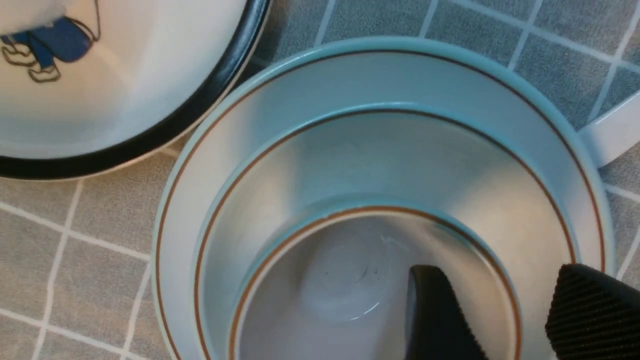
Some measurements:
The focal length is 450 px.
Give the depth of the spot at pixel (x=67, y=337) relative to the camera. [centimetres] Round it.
20
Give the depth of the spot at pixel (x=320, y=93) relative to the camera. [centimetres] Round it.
16
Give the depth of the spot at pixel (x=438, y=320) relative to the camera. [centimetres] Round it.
9
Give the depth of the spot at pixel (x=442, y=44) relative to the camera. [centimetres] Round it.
16
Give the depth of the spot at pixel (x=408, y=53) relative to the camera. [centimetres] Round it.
16
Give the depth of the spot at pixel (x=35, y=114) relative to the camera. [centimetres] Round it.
17
